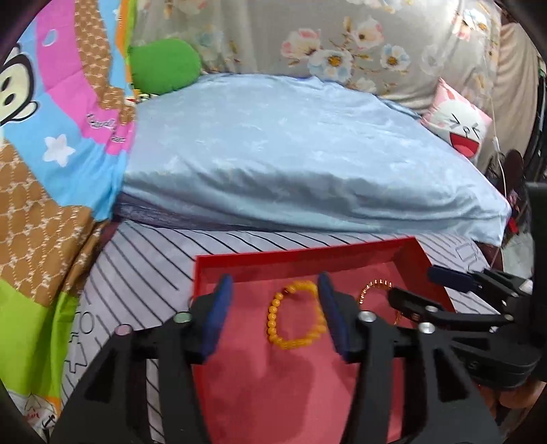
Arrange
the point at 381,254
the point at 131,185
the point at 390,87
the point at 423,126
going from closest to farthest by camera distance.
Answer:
the point at 381,254
the point at 131,185
the point at 423,126
the point at 390,87

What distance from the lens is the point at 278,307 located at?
18.9 cm

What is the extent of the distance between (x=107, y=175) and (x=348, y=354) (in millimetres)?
355

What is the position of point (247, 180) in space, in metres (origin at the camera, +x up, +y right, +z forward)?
(0.058, -0.037, 0.292)

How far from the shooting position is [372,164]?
34.5cm

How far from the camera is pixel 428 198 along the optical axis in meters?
0.335

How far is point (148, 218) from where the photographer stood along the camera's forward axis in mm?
318

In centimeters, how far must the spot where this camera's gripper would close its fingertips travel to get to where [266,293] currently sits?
7.7

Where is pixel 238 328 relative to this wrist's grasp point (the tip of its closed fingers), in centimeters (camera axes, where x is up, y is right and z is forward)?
(-6.1, -3.1, 4.1)

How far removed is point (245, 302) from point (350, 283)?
114mm

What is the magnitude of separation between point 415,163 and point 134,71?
0.920 meters

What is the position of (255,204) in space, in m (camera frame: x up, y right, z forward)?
(0.027, -0.027, 0.318)

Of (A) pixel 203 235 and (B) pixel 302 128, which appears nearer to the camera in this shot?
(A) pixel 203 235

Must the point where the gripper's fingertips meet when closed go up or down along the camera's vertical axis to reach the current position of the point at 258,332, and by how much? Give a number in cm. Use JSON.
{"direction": "down", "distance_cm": 6.5}

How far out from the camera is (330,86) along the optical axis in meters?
0.779

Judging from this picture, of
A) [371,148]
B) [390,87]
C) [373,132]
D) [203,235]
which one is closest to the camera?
[203,235]

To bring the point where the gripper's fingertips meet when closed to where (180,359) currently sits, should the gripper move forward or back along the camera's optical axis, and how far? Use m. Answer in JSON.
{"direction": "back", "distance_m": 0.078}

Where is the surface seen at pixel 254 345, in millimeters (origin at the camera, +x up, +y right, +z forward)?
(-109, -16, 162)

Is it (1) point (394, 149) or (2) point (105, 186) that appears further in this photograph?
(1) point (394, 149)

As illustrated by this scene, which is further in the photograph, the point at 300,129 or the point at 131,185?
the point at 300,129

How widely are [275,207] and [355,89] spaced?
952 mm

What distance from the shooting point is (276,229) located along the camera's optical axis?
1.135 ft

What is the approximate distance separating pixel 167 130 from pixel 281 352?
0.422 meters

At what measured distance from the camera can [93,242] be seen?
0.211 m

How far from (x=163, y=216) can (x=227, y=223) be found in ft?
0.364

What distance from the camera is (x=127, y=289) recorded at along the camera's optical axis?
0.586 feet

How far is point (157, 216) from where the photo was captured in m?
0.318
